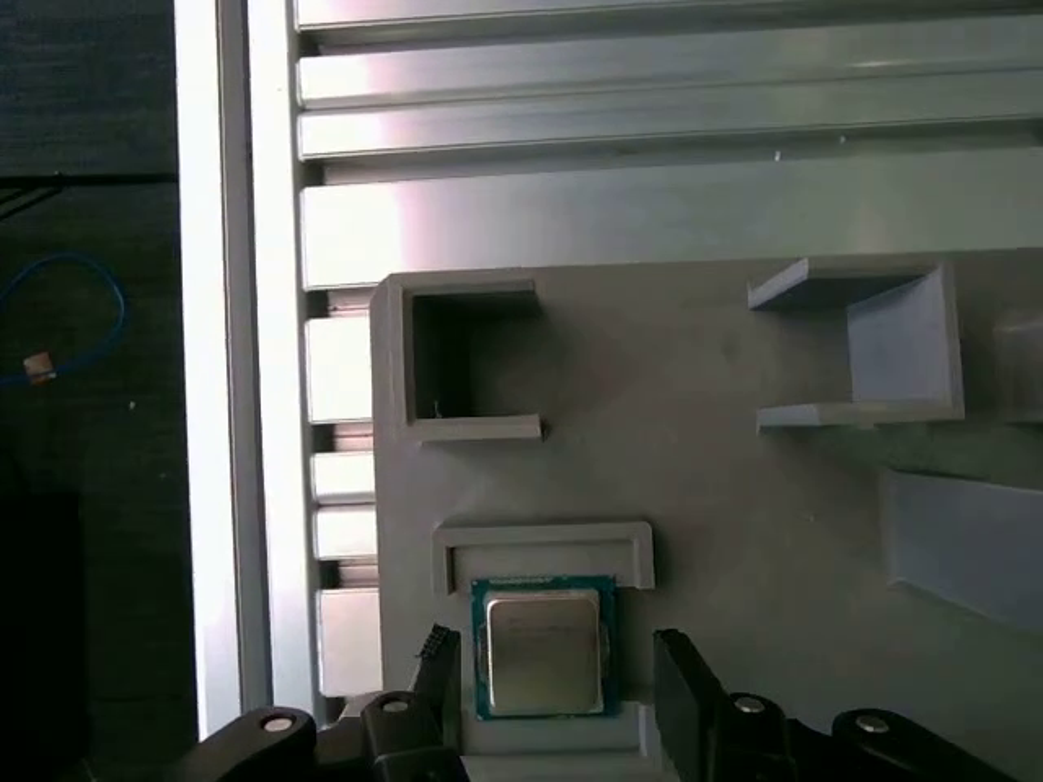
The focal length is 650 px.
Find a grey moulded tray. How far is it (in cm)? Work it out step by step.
Location: (897, 308)
Opposite edges: (850, 261), (860, 424)
Span in pixels = √((860 - 850)² + (424 - 261)²) = 163 px
Actual span ≈ 3.7 cm
Depth = focal length × actual span / span in pixels = 650 × 3.7 / 163 = 14.8 cm
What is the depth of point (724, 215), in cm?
18.8
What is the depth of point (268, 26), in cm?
19.4
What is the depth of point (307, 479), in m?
0.19
